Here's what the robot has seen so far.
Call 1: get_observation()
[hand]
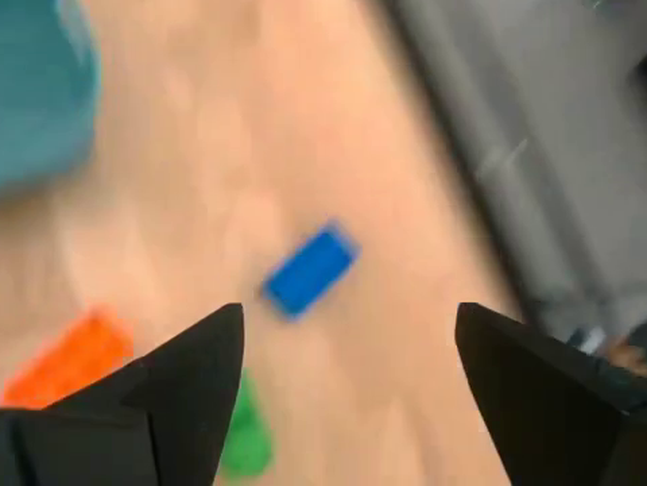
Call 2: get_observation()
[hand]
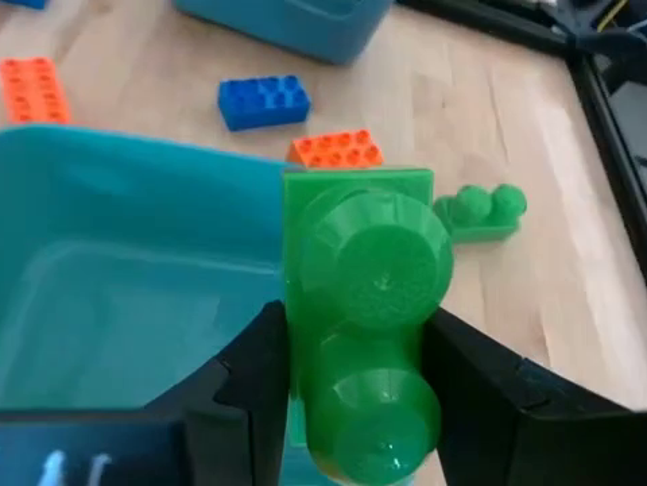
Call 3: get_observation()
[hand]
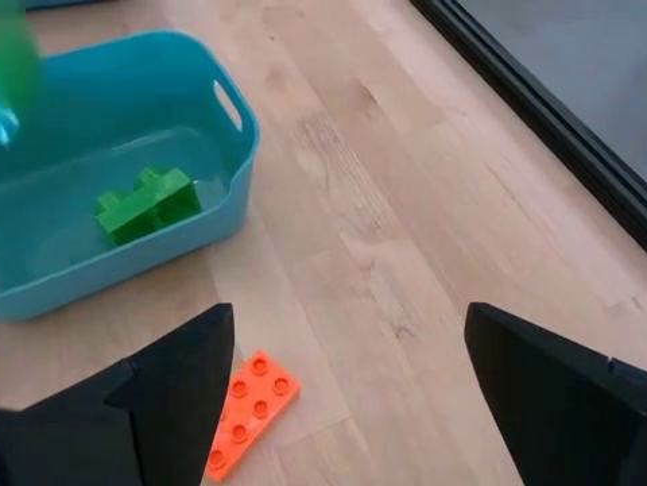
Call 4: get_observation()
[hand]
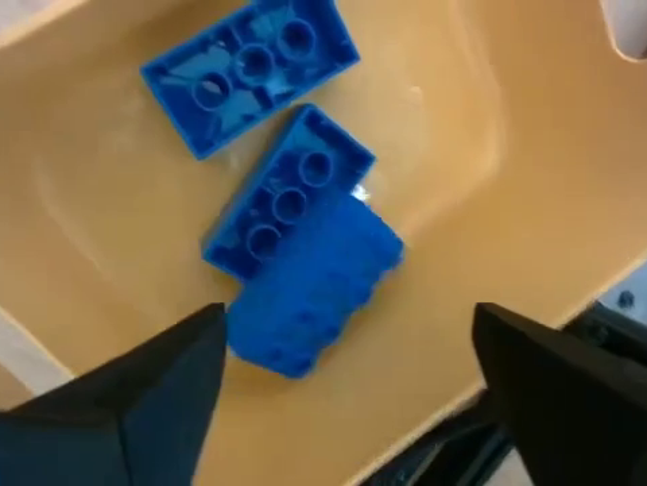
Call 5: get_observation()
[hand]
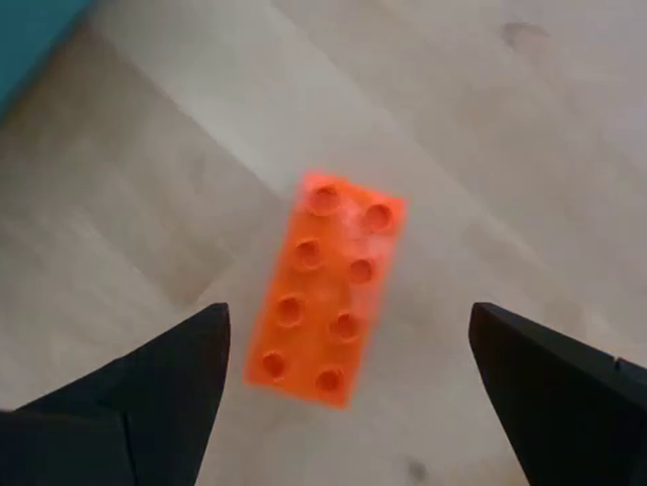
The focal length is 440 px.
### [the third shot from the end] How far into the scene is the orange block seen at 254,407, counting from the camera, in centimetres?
~22.7 centimetres

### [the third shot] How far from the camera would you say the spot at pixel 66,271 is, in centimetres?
~22.9 centimetres

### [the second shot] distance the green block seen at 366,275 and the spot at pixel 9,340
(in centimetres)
~21.2 centimetres

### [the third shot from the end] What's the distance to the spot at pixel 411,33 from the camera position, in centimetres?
~45.2 centimetres

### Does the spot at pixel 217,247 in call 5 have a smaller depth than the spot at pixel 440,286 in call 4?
yes

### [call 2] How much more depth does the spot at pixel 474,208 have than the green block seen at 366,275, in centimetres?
~22.9 centimetres

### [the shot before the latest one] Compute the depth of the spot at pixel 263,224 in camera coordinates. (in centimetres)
~16.0 centimetres

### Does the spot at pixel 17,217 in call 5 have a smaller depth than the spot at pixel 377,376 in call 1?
yes

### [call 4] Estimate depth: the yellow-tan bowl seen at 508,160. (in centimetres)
~19.2 centimetres

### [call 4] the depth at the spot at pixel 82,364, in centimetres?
~13.2 centimetres

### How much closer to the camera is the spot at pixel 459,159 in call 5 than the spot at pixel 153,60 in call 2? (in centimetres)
18.3 centimetres

